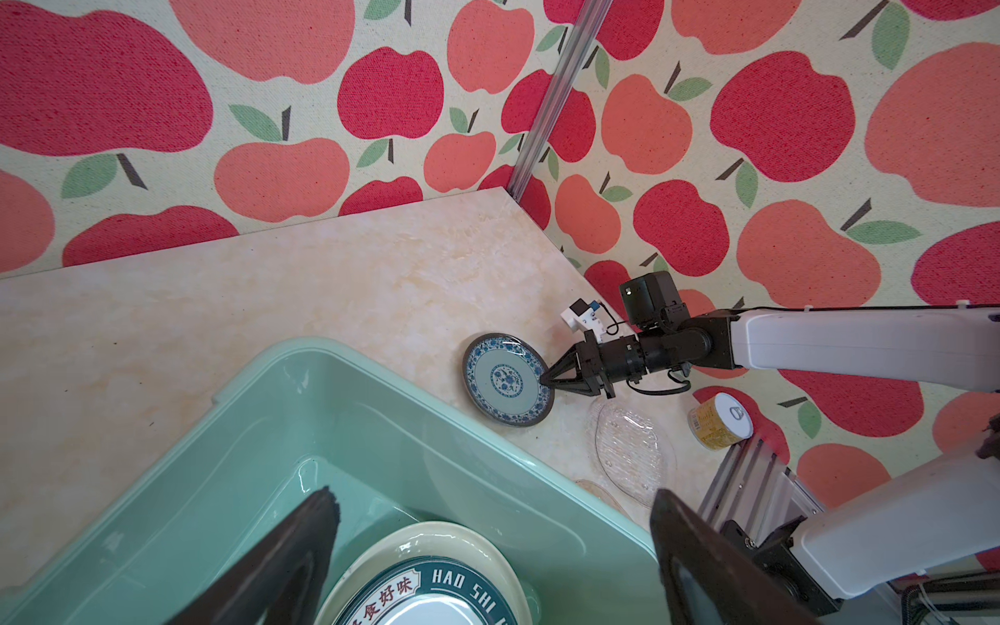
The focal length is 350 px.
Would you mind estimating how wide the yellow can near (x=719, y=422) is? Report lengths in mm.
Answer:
94 millimeters
